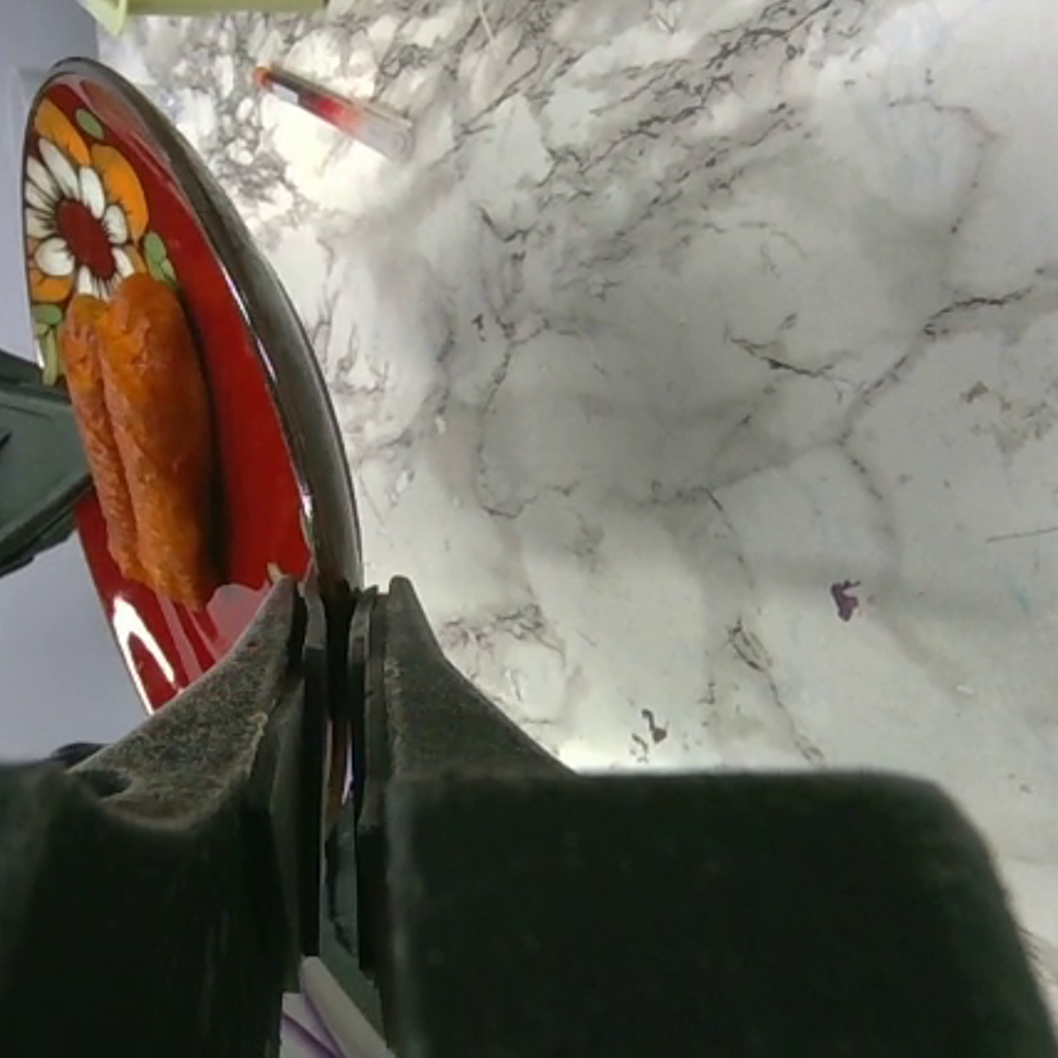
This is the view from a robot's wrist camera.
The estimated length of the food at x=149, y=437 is 6.4 cm.
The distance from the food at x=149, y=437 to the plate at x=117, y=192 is 5.2 cm.
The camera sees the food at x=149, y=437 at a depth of 18.4 cm.
